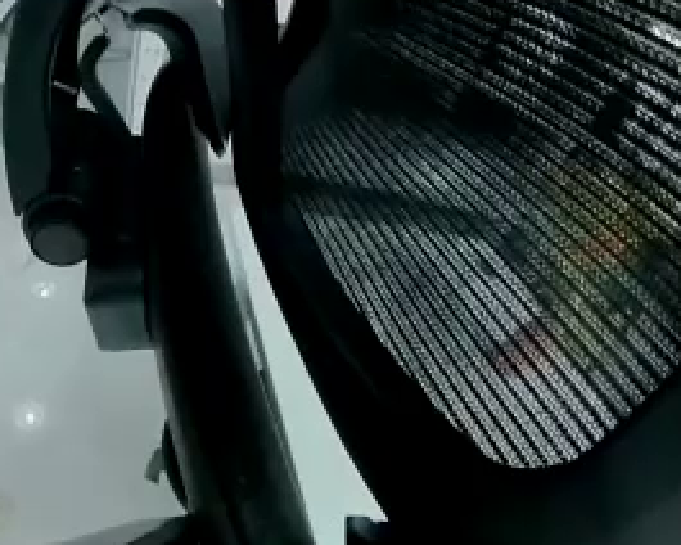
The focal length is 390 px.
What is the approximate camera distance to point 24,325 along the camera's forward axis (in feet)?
3.256

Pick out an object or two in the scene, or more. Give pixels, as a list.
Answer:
- frame bar [194,345]
- mesh [551,114]

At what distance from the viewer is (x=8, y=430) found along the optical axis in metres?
0.764

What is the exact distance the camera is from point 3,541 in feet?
1.902

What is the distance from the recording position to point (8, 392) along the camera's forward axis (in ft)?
2.732
